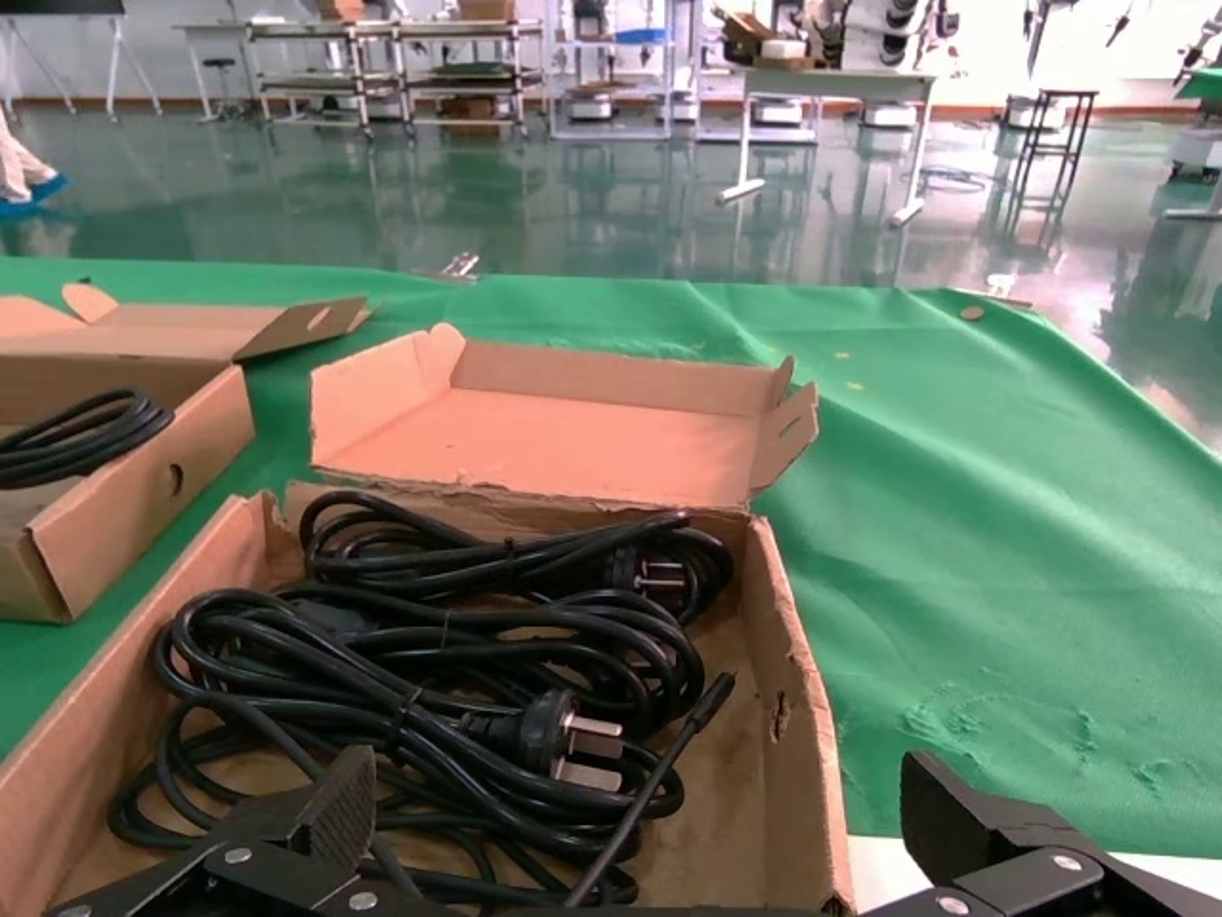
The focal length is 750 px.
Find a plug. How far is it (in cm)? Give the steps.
Location: (545, 734)
Edge pixels: (533, 768), (571, 691)
Apparent span = √((571 - 533)² + (768 - 691)²) = 86 px
Physical span ≈ 2.8 cm
Depth = focal length × physical span / apparent span = 750 × 2.8 / 86 = 24.4 cm
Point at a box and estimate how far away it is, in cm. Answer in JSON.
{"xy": [73, 533], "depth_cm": 34.0}
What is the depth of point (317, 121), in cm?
512.4
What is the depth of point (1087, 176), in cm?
381.3
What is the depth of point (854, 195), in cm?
355.9
